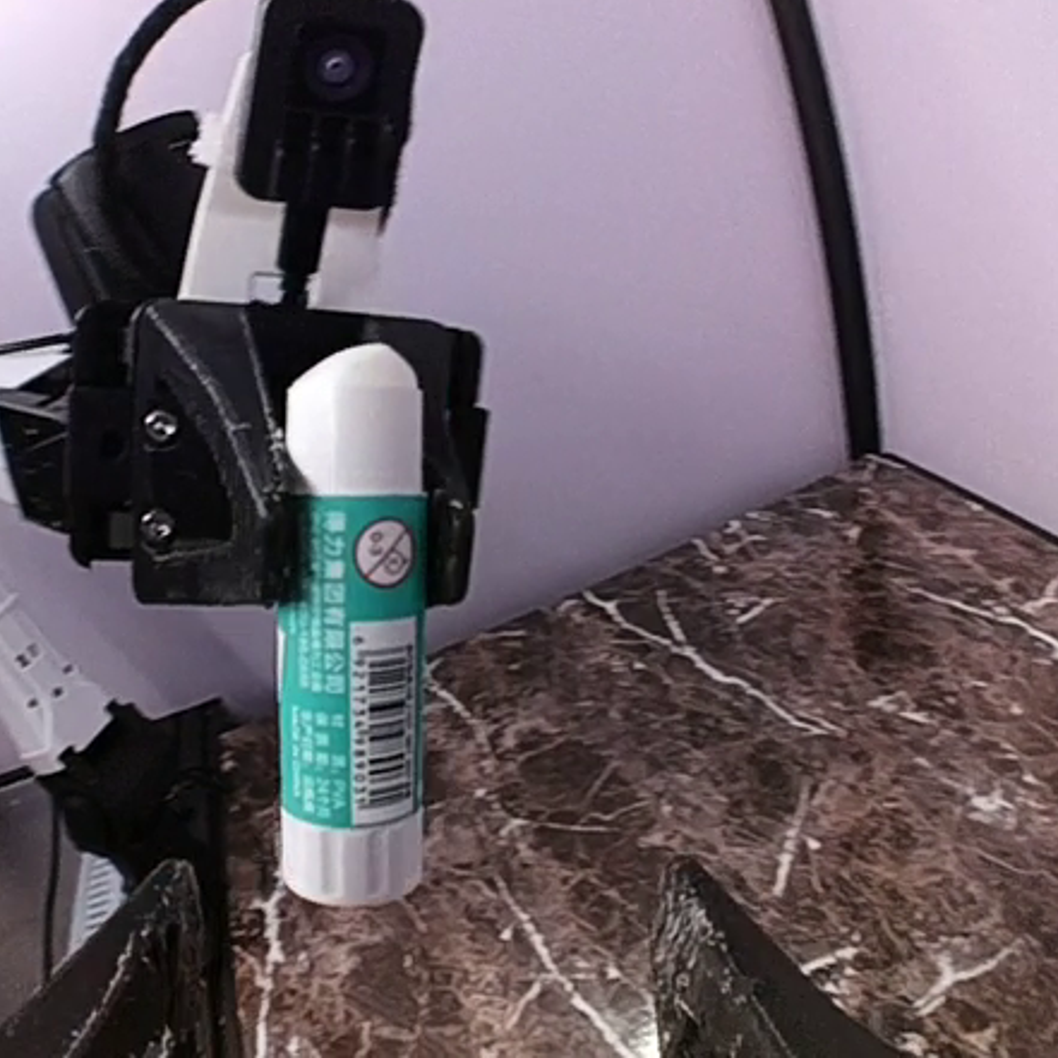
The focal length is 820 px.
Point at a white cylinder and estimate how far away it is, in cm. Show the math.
Location: (353, 627)
Edges: (281, 623), (421, 623)
Apparent span = 421 - 281 = 140 px
True span: about 2.1 cm
Depth = focal length * true span / apparent span = 820 * 2.1 / 140 = 12.3 cm
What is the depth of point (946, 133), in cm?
54.2
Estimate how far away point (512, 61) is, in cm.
61.1
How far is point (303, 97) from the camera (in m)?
0.165
